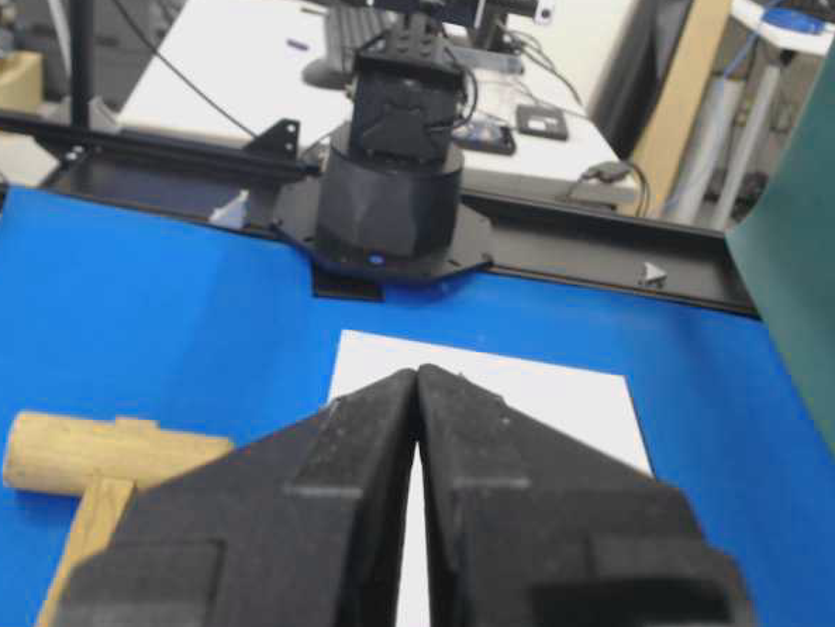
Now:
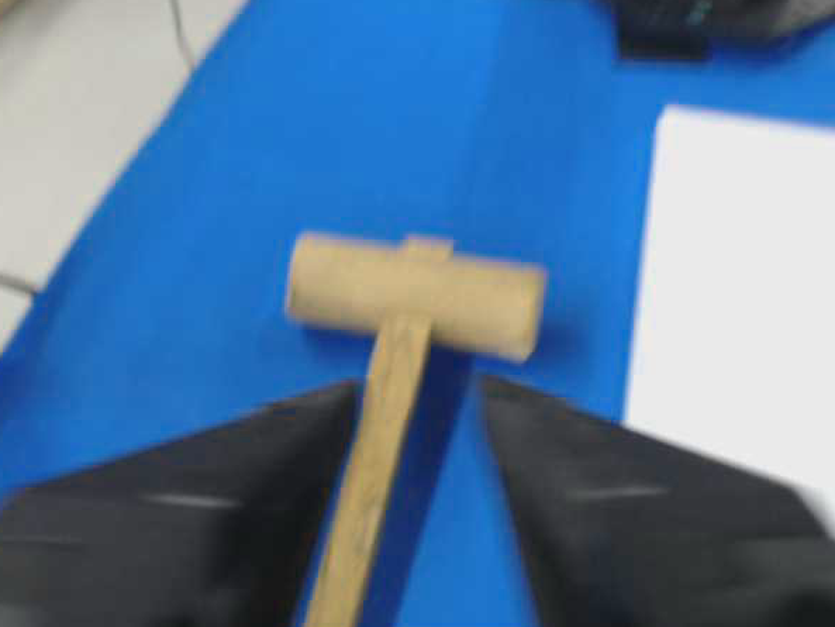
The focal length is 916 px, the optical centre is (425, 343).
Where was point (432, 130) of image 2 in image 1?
[155, 336]
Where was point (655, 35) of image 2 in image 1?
[341, 279]
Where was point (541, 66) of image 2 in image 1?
[249, 295]
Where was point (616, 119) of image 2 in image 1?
[307, 335]
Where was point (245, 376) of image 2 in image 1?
out of view
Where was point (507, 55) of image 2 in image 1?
[222, 286]
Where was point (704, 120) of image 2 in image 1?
[375, 339]
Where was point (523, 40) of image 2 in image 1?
[236, 276]
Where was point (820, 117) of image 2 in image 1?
[460, 341]
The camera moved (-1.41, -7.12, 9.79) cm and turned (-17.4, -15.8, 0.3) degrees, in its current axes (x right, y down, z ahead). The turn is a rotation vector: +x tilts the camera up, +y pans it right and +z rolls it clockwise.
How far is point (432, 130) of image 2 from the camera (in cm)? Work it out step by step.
Same point in image 1: (155, 336)
Lens distortion: small
Without the rotation = (155, 336) rotated by (17.4, 15.8, -0.3) degrees = (410, 54)
Parallax in y = 54 - 130 = -76 px
Pixels from centre = 54 - 343 = -289 px
Depth = (focal length * move down - pixels from centre * move ahead) / parallax = (916 * (-7.12) - (-289) * 9.79) / (-76) = (-6521.92 - (-2829.31)) / (-76) = -3692.61 / (-76) = 48.6 cm
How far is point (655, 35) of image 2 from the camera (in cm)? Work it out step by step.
Same point in image 1: (341, 279)
Lens distortion: small
Without the rotation = (341, 279) rotated by (17.4, 15.8, -0.3) degrees = (600, -21)
Parallax in y = -21 - 35 = -56 px
Pixels from centre = -21 - 343 = -364 px
Depth = (focal length * move down - pixels from centre * move ahead) / parallax = (916 * (-7.12) - (-364) * 9.79) / (-56) = (-6521.92 - (-3563.56)) / (-56) = -2958.36 / (-56) = 52.8 cm
